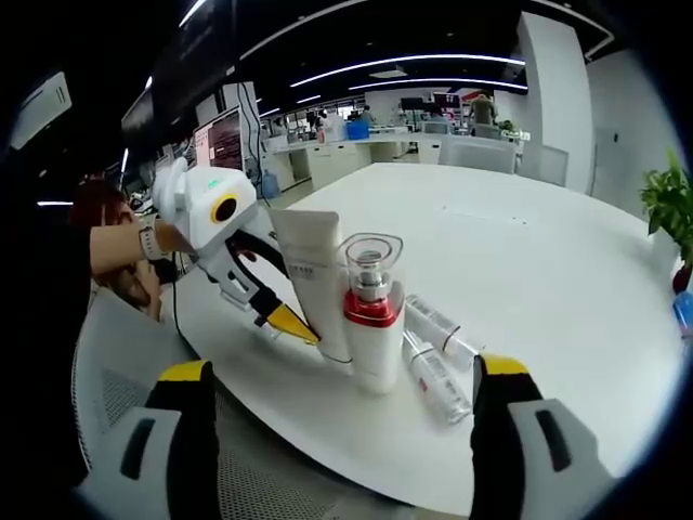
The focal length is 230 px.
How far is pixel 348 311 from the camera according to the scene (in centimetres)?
14.7

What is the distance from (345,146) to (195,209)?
267.1 cm

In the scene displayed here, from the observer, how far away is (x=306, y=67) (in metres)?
3.61

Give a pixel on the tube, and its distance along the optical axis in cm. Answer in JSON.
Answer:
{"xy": [315, 282], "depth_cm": 16.4}

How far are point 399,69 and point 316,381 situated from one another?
5.77 metres

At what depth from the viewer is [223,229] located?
0.581 ft

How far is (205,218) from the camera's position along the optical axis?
15.2cm

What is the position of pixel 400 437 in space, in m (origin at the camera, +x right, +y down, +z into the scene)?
(0.053, 0.167, 0.162)

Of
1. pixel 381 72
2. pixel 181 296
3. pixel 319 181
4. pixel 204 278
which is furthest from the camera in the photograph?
pixel 381 72

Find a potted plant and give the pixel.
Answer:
(666, 200)

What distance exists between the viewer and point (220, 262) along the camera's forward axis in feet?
0.62

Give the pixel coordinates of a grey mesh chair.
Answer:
(119,358)

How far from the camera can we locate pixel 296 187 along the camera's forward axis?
11.983 feet

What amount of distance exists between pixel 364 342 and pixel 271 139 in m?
3.81

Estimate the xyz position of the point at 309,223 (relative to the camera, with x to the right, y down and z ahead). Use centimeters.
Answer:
(-2.2, -2.3, 14.3)

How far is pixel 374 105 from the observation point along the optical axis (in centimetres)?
485.4

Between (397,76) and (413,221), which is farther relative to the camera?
(397,76)

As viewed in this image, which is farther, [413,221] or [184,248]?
[413,221]

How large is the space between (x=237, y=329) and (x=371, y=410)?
0.749ft

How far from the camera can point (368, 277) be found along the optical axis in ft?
0.44
